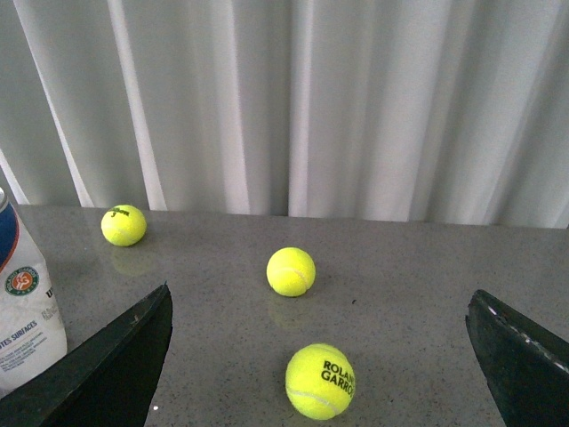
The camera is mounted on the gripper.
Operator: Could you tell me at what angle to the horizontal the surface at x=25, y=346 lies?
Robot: ~87°.
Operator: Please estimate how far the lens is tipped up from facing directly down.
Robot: ~61°.
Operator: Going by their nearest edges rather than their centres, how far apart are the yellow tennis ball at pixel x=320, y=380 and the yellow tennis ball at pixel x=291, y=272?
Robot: ~0.122 meters.
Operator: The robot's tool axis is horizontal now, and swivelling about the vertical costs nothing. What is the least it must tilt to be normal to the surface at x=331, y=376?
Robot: ~58°.
